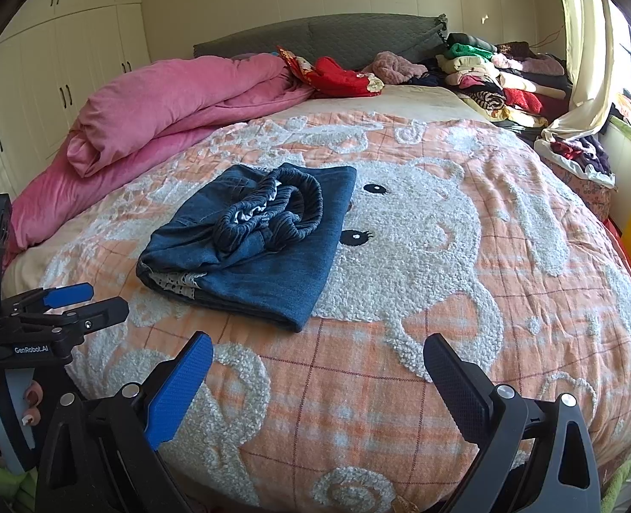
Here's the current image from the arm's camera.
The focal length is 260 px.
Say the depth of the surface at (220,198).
0.280 metres.
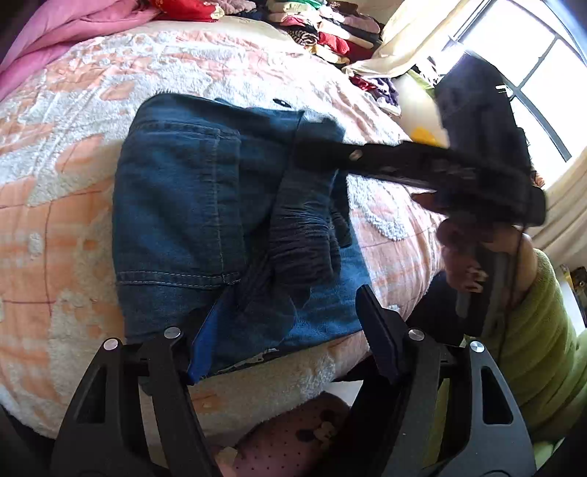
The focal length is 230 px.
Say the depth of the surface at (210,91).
0.227 metres.
